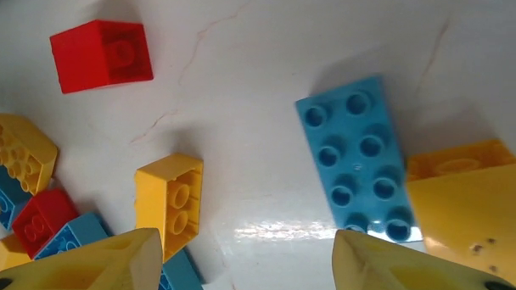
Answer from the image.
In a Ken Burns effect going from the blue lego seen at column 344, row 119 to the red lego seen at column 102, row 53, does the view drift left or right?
Left.
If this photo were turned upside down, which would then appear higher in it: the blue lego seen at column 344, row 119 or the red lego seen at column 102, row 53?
The blue lego.
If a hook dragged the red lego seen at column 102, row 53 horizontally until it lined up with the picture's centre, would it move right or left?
Right.
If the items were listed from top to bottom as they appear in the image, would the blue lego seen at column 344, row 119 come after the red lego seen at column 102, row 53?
Yes.
